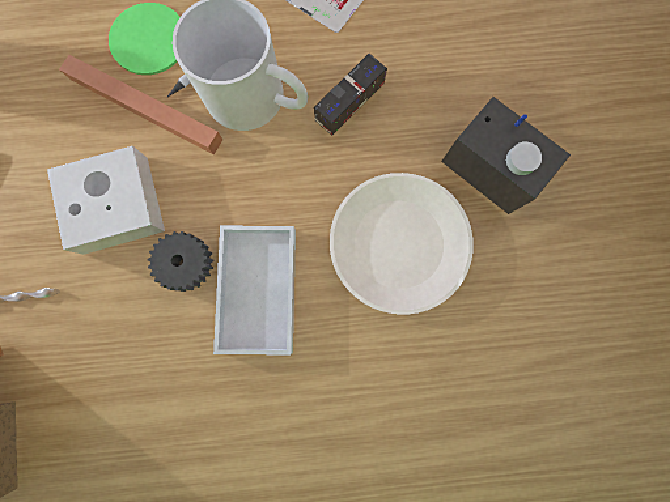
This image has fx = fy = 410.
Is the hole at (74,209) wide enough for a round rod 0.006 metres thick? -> yes
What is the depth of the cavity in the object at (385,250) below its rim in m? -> 0.013 metres
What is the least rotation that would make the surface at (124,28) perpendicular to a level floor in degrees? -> 90 degrees
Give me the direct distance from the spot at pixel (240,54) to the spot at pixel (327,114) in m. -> 0.125 metres
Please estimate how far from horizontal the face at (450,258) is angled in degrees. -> 29 degrees
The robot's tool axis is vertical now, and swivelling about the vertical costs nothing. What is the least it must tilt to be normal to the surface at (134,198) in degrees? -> 0 degrees
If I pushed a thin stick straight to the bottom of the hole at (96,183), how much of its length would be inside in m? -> 0.020 metres
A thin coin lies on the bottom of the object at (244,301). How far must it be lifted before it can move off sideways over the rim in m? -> 0.016 metres
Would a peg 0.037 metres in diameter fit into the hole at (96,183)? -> no
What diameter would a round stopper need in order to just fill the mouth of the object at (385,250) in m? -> 0.134 metres
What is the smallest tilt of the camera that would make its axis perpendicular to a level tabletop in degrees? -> 8 degrees
